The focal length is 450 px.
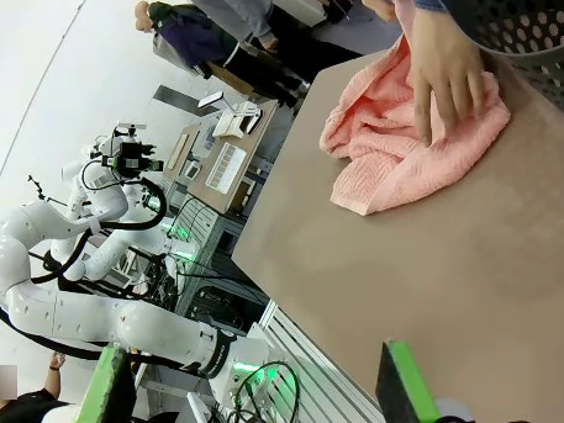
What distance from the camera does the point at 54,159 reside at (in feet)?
10.801

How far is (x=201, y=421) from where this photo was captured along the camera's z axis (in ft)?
3.725

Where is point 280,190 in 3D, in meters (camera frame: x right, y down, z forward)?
(-0.003, -0.053, 1.123)

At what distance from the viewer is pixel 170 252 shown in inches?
93.06

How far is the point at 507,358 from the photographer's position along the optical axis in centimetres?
39.9

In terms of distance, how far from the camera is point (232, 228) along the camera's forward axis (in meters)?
2.033

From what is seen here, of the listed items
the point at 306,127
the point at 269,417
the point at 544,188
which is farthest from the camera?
the point at 306,127

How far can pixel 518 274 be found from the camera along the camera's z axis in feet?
1.422

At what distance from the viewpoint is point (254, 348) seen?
1.074m

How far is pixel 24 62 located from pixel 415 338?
11.835 ft

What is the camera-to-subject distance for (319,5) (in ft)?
13.041

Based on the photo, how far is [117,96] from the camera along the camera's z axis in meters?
3.399

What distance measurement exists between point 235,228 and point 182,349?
109.6 centimetres

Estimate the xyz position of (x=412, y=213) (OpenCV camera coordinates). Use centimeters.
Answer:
(19.4, 0.2, 64.1)

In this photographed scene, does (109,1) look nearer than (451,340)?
No

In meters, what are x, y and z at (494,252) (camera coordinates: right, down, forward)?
(0.247, 0.044, 0.476)

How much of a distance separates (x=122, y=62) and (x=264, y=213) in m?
2.818

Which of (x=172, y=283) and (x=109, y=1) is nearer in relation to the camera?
(x=172, y=283)

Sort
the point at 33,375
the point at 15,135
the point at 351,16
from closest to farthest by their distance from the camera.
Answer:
the point at 33,375 → the point at 15,135 → the point at 351,16

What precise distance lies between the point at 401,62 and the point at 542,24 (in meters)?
0.386

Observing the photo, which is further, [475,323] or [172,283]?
[172,283]

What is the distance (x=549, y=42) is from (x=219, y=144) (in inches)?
84.48

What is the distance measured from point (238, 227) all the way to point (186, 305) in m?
0.461
